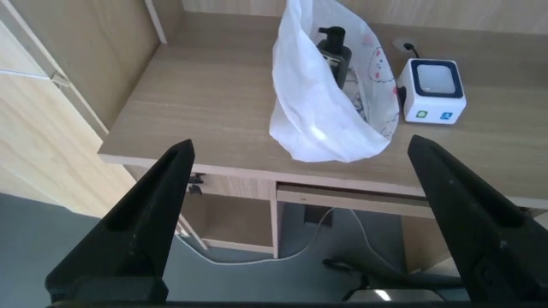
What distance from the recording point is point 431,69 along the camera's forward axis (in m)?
0.497

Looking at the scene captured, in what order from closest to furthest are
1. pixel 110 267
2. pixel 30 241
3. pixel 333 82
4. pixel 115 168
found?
pixel 110 267
pixel 333 82
pixel 115 168
pixel 30 241

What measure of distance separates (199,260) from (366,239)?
613 millimetres

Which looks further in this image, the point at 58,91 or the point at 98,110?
the point at 98,110

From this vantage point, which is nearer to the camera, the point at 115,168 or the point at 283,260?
the point at 115,168

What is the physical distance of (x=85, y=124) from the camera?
51.3cm

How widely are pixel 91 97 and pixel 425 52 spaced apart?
0.675 m

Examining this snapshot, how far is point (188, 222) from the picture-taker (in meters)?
0.824

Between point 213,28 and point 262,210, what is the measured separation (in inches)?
23.81

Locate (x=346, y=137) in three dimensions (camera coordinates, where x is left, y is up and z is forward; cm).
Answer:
(-10.8, 3.2, 41.7)

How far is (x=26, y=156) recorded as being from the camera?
700 millimetres

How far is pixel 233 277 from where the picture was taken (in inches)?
38.95

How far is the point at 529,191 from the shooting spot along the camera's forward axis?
43.0 cm

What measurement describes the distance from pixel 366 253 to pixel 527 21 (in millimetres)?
792

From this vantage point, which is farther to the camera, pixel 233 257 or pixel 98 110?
pixel 233 257

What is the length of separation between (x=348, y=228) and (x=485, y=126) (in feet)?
2.199

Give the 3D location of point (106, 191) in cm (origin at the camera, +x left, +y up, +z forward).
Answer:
(45.4, -8.8, 78.6)

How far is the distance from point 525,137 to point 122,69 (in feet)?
2.444

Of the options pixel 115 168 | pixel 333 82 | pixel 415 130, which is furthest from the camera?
pixel 115 168

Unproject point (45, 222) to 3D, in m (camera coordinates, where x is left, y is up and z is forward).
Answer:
(0.887, -0.250, 1.122)

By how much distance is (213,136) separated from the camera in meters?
0.490

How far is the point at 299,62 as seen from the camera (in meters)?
0.435

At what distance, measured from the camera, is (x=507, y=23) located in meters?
0.643
